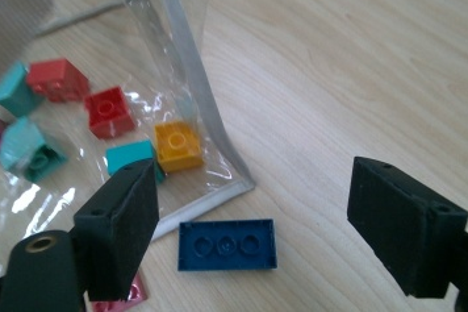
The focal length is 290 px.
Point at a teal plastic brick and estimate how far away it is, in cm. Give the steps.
Location: (30, 156)
Edge pixels: (13, 172), (44, 135)
Span in the image = sqrt((44 - 13)^2 + (172 - 135)^2) = 48 px
True span ≈ 3.4 cm
Distance = focal length * true span / span in the image = 290 * 3.4 / 48 = 20.5 cm
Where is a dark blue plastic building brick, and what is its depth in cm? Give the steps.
Location: (221, 245)
Edge pixels: (178, 246), (273, 244)
Span in the image = sqrt((273 - 178)^2 + (246 - 244)^2) = 95 px
True span ≈ 6.3 cm
Distance = focal length * true span / span in the image = 290 * 6.3 / 95 = 19.2 cm
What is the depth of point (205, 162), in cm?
22.6
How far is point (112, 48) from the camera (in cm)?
27.8
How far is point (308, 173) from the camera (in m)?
0.22
